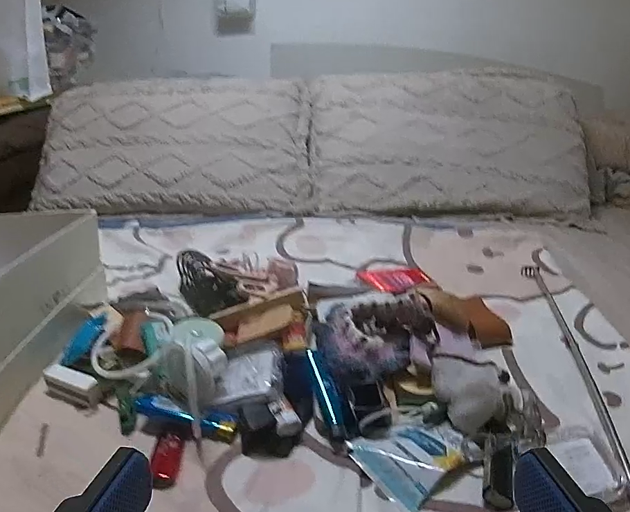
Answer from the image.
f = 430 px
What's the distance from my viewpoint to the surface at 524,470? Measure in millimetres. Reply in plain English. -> Approximately 90 mm.
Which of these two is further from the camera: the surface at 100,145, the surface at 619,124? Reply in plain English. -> It would be the surface at 619,124.
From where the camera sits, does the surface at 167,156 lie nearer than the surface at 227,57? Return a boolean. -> True
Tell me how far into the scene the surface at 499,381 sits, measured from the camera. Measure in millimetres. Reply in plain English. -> Around 284 mm.
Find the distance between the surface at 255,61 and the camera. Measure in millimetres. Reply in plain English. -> Its depth is about 1294 mm.
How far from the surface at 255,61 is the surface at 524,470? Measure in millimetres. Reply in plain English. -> Roughly 1414 mm in a straight line.
